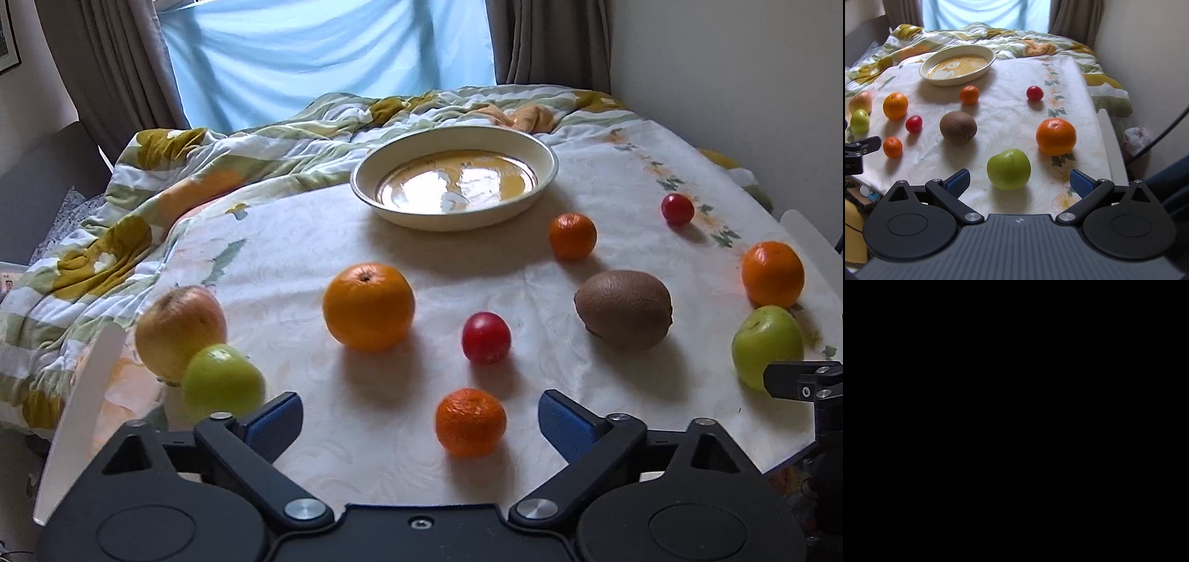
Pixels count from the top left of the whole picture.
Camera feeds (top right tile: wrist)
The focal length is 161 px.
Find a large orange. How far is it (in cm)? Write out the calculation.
Location: (1055, 137)
Opposite edges: (1035, 137), (1076, 137)
Size in the image = 1076 - 1035 = 41 px
Actual size ≈ 5.6 cm
Distance from the camera = focal length × actual size / size in the image = 161 × 5.6 / 41 = 22.0 cm
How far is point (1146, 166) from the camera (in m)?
0.563
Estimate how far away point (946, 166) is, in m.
0.205
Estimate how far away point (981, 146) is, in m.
0.230
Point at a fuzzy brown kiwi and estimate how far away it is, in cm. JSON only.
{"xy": [958, 125], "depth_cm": 20.6}
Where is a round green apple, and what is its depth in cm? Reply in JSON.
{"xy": [1008, 169], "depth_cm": 16.7}
